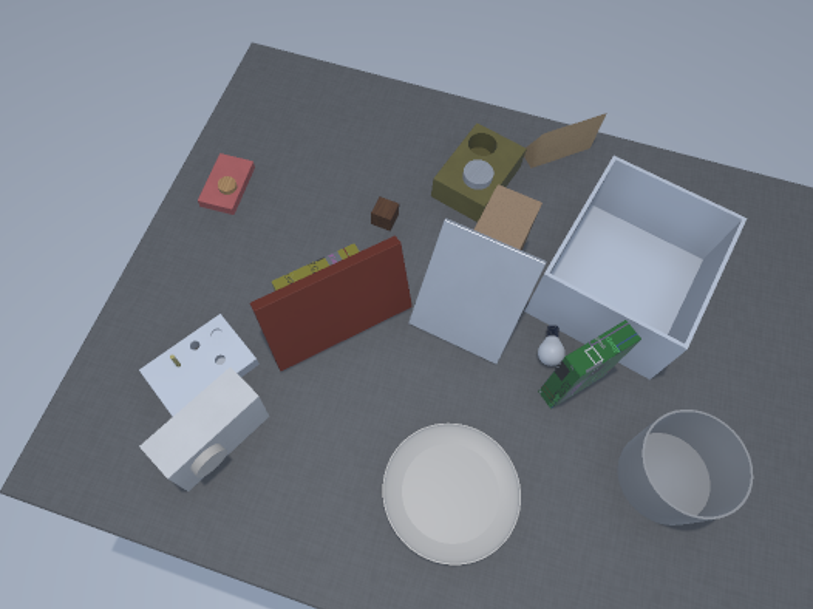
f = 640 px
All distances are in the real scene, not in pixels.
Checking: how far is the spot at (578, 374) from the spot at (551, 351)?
~98 millimeters
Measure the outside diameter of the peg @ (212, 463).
~37 millimeters
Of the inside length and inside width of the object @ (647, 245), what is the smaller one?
~149 millimeters
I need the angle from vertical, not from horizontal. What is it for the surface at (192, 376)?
~90°
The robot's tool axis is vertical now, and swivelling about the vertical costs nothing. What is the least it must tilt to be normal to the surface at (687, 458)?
~1°
